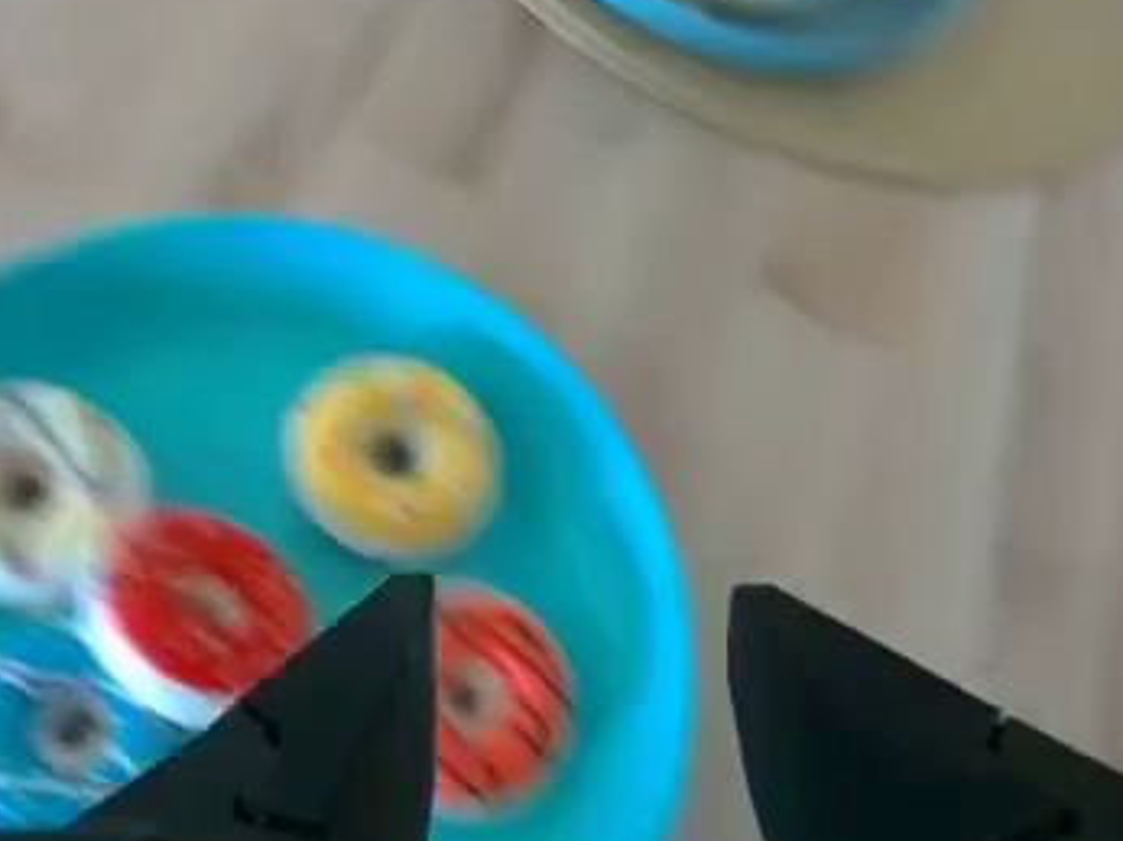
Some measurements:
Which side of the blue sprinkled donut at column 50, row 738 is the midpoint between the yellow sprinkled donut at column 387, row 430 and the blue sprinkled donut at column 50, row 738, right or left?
right
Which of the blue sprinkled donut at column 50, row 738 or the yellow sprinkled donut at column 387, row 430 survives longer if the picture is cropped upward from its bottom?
the yellow sprinkled donut
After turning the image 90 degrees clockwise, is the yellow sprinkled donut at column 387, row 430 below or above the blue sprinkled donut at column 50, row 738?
below
